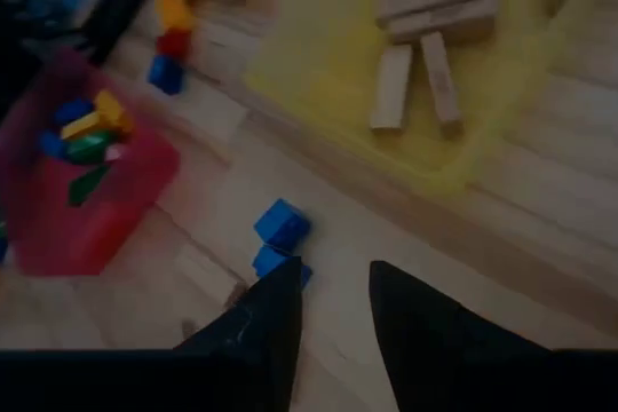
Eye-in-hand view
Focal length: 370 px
### How big is the sideways gap from the hand to the yellow block at (177, 17), and which way, in cm? Positive means right.
-16.4

### Where does the wooden Jenga block at (432, 40) sit laterally compared with the fingertips, in cm? Count right as positive.
+8.3

### Is the small blue brick at (282, 227) sitting left or right of the fingertips?
left

### vertical gripper-frame offset to the wooden Jenga block at (432, 40), in cm? Use signs: + is down.
-7.5

### Would the hand remain short of the wooden Jenga block at (432, 40) following a 40 centimetres forward move along its axis? Reply YES or NO.
NO

### How far does the camera sit from the small blue brick at (282, 227), in cm?
27.6

### What distance along the pointing axis separates the jaws from the yellow block at (177, 17), in cm?
40.1

